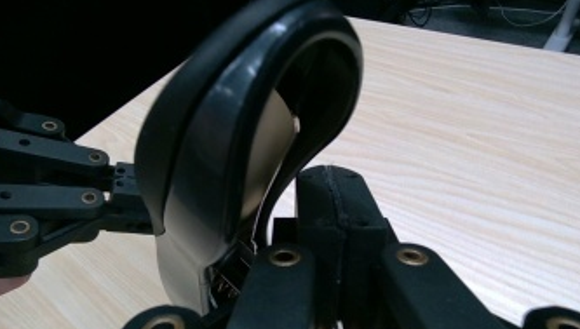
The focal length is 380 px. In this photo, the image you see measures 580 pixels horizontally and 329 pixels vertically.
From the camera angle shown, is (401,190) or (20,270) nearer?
(20,270)

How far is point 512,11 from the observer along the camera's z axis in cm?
162.5

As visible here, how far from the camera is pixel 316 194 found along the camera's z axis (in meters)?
0.093

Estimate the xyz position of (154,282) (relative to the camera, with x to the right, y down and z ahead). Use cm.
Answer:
(-10.7, 9.3, 29.5)

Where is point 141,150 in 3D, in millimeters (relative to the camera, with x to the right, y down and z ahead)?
(-28, -3, 71)

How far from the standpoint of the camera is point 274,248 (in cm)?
7.5

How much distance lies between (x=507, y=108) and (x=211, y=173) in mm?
380

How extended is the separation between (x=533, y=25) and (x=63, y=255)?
1818mm

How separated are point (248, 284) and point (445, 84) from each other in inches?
15.65

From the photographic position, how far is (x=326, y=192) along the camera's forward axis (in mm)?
94

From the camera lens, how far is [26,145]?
14.0 cm

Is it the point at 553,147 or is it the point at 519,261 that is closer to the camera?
the point at 519,261

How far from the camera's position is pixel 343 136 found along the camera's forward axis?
14.71 inches

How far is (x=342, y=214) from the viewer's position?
83 mm

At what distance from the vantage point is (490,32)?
155.7cm

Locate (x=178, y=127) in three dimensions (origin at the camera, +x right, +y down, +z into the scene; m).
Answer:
(-0.019, -0.006, 0.064)

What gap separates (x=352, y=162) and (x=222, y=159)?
295mm

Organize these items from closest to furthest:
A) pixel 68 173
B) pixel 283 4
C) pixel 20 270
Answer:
pixel 283 4, pixel 20 270, pixel 68 173

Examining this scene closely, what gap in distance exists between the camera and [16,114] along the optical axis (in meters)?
0.146

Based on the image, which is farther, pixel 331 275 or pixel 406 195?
pixel 406 195

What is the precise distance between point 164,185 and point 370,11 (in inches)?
62.03

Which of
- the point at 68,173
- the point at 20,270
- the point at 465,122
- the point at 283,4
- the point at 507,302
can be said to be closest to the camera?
the point at 283,4

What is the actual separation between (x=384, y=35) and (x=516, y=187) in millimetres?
274
